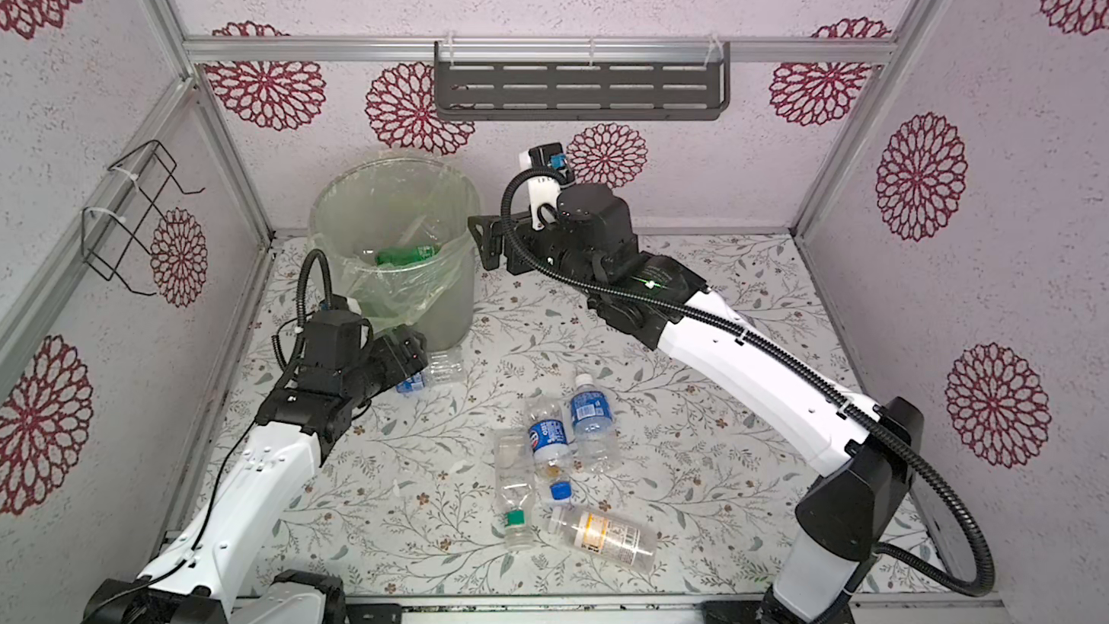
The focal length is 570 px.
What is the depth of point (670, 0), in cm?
90.3
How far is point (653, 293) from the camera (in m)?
0.533
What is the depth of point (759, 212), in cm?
125.4
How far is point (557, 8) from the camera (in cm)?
91.3
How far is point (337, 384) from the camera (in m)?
0.631
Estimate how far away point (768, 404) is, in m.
0.489
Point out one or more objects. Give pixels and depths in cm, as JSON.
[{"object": "Pocari bottle blue cap", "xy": [547, 427], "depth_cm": 88.8}, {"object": "clear bottle green cap", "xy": [510, 450], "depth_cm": 91.4}, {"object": "Pocari bottle white cap", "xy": [592, 430], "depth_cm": 87.8}]
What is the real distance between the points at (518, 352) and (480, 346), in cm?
7.1
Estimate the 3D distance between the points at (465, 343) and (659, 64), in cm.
59.5
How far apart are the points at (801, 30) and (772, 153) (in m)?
0.257
